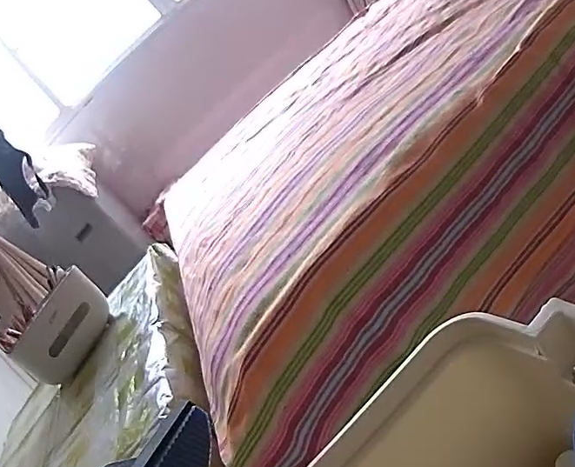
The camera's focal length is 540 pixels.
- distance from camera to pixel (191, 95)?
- The depth is 279.4cm.
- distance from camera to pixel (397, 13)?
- The depth is 116.1cm.
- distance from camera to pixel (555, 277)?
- The depth is 42.4cm.
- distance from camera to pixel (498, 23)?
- The depth is 54.2cm.
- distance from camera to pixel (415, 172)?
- The depth is 41.7cm.
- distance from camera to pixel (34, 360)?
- The depth is 82.6cm.
